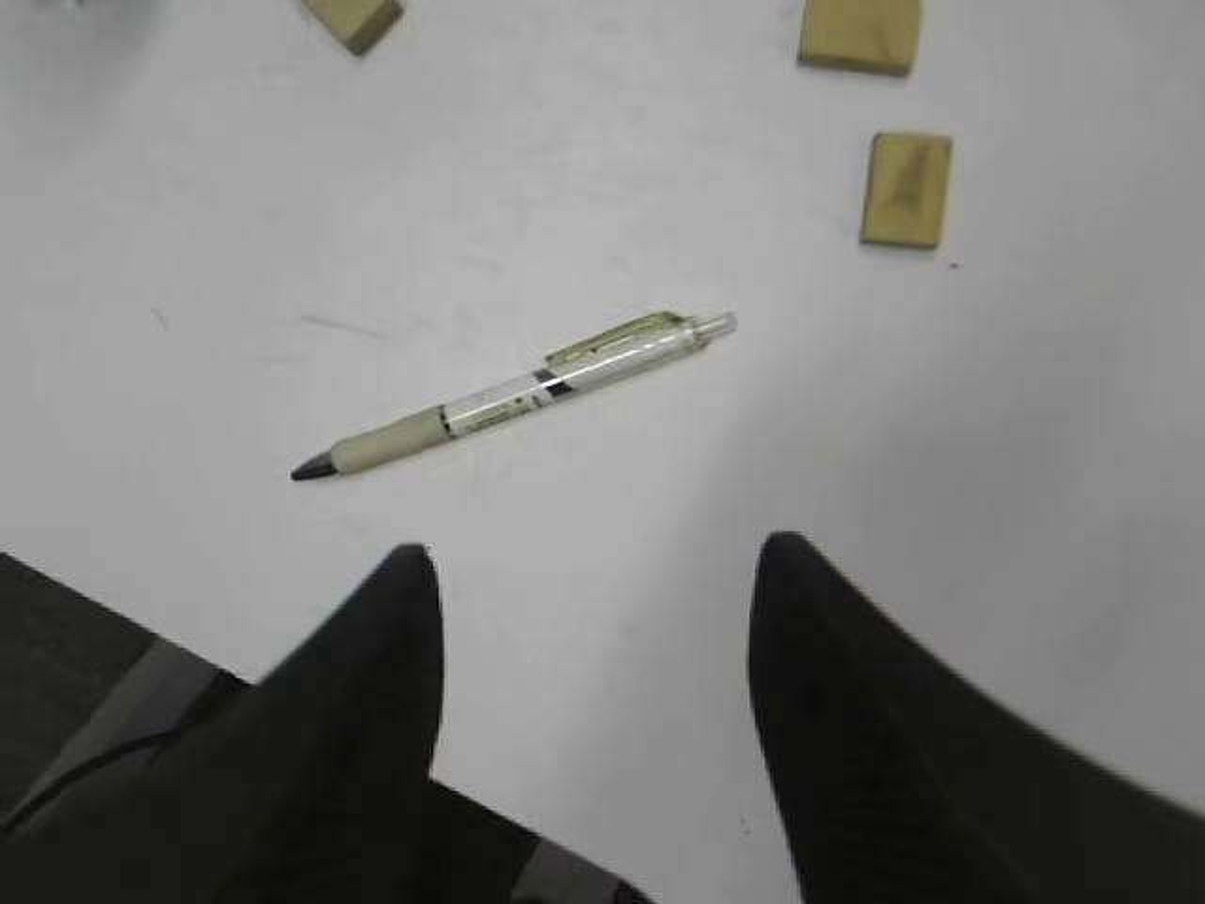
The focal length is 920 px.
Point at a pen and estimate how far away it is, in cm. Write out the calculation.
Location: (513, 396)
Edges: (292, 472), (731, 312)
Size in the image = √((731 − 292)² + (472 − 312)²) = 467 px
Physical size ≈ 14.3 cm
Depth = focal length × physical size / size in the image = 920 × 14.3 / 467 = 28.2 cm
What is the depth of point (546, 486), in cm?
28.6
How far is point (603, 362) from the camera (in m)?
0.278
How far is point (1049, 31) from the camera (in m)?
0.265
